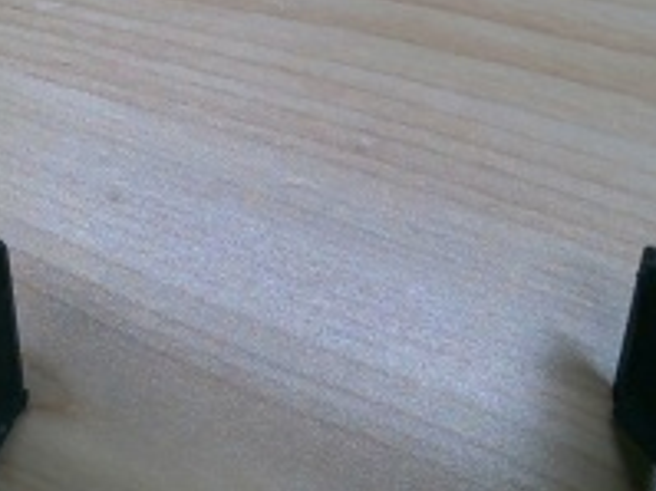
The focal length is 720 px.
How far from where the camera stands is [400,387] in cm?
10.1

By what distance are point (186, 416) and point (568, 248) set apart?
6.3cm

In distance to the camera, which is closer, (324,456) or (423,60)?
(324,456)

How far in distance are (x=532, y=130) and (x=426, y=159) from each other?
1.9 centimetres

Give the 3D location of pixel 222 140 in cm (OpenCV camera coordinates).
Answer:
(-1.8, -1.7, 11.8)

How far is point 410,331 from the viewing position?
0.105 meters

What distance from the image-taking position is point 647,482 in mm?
98

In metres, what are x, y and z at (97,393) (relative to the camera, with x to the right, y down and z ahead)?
(-0.032, 0.021, 0.096)

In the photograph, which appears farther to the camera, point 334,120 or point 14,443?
point 334,120

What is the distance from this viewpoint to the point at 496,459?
0.098 m

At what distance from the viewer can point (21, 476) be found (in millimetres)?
90

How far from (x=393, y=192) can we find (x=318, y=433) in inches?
1.59

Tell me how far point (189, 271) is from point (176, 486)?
3.1 centimetres

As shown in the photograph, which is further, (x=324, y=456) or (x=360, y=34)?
(x=360, y=34)

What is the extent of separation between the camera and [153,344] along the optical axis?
100 millimetres

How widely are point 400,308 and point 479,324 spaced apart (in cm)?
1.2

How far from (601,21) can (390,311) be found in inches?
2.83

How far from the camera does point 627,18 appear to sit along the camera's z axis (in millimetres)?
138

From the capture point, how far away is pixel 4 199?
0.357 ft

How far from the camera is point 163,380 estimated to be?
0.098m

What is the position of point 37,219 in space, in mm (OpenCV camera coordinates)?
(-45, -4, 108)
